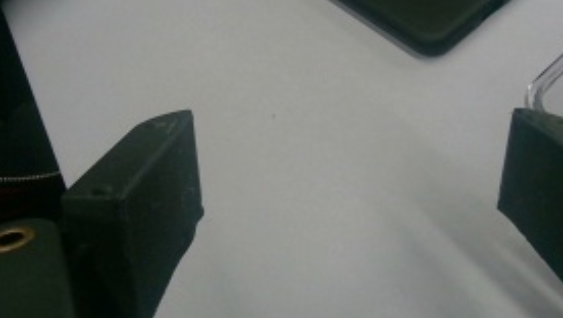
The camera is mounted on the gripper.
nearer to lens (pixel (523, 147) / pixel (60, 263)):
Pixel (60, 263)
nearer to lens (pixel (549, 202) / pixel (258, 82)):
Pixel (549, 202)
nearer to lens (pixel (82, 294) / pixel (241, 261)):
Pixel (82, 294)
distance from pixel (241, 261) to pixel (82, 294):
5.1 in
Euclidean distance pixel (60, 263) to pixel (523, 147):
3.6 in
pixel (457, 51) depth from viewpoint:
8.1 in
